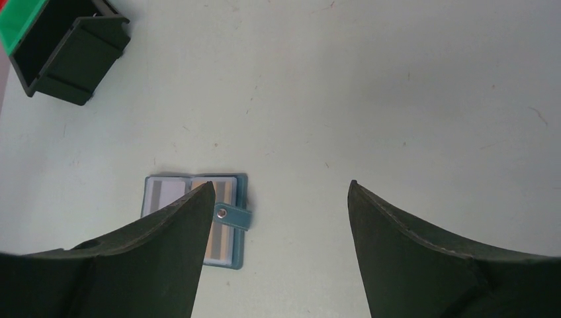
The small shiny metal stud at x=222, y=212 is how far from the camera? 0.29 m
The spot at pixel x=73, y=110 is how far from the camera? 0.50 m
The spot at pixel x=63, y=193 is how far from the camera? 0.47 m
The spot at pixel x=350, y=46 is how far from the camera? 0.31 m
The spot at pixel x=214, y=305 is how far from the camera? 0.31 m
